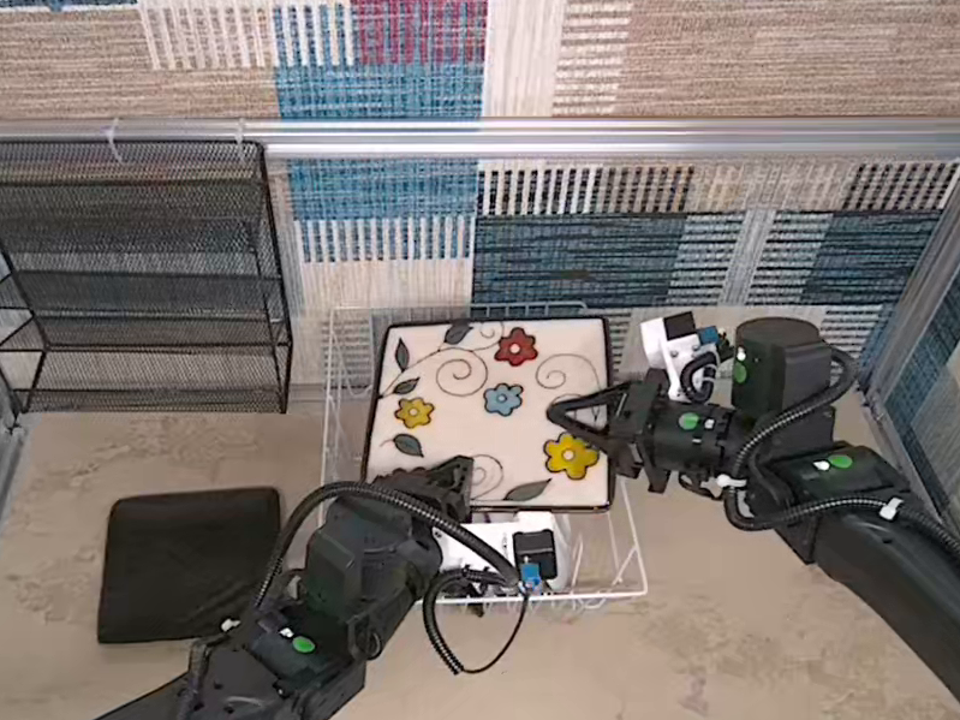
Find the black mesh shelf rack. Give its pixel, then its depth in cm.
(114, 275), 111.7 cm
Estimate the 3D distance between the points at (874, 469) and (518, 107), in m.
0.555
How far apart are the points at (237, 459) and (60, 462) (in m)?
0.225
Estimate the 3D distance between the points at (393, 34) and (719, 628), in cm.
70.6
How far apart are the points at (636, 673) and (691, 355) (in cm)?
37.0
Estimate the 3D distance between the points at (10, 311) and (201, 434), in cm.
27.8
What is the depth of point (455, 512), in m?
0.709
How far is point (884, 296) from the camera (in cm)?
116.2
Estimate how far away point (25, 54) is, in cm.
89.7
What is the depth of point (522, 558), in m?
0.672
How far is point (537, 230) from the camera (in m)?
1.090
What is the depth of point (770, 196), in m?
1.059
